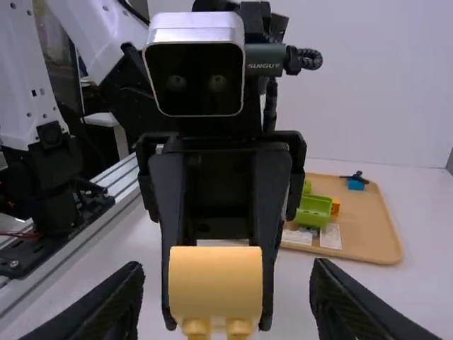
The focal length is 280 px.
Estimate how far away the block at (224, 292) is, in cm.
9.2
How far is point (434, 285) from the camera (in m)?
0.38
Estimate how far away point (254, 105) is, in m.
0.15
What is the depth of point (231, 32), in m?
0.11
